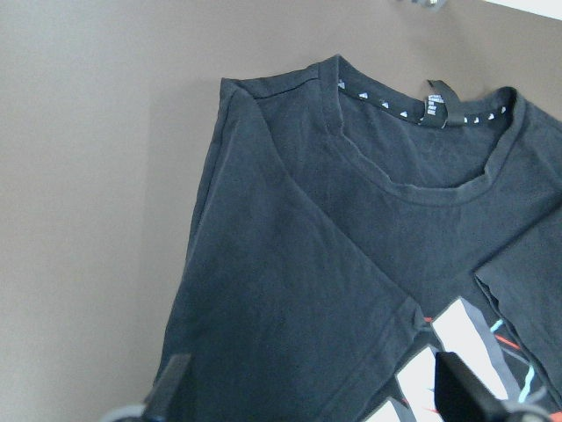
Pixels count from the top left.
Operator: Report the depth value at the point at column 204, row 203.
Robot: 282 millimetres
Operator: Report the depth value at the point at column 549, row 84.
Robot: 407 millimetres
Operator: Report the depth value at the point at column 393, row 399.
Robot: 271 millimetres
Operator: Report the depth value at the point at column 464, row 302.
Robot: 307 millimetres
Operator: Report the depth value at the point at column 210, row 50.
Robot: 316 millimetres
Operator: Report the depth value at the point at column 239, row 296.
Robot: 268 millimetres
